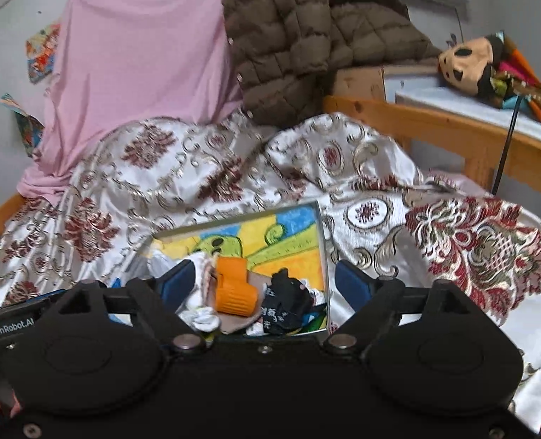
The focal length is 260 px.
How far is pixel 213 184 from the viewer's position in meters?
0.508

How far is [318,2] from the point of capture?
47.1 cm

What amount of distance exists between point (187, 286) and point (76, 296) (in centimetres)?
6.0

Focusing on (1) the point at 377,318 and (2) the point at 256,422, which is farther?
(1) the point at 377,318

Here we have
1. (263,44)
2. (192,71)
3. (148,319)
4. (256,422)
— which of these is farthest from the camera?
(192,71)

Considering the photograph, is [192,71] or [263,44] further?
[192,71]

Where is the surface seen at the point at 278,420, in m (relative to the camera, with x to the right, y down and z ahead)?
(0.001, 0.038, 0.038)

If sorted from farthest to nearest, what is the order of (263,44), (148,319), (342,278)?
(263,44), (342,278), (148,319)

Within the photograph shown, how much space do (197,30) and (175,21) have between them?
98 mm

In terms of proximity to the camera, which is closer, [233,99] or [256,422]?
[256,422]

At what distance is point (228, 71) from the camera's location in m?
0.887

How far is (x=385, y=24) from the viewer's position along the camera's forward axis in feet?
1.676

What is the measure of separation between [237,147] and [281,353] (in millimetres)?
544

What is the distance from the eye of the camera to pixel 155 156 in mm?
530

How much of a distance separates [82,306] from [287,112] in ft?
2.295

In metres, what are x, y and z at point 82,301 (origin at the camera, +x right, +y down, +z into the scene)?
(-0.066, 0.030, 0.072)

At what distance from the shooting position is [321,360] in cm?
5.4

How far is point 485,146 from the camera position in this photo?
29.7cm

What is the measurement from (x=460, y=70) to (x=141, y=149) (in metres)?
0.778

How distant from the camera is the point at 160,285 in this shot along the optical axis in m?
0.103

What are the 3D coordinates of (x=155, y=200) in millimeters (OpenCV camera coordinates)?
(-225, -36, 481)

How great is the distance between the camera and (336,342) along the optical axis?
5.8 cm

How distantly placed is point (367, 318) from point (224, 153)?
0.526m
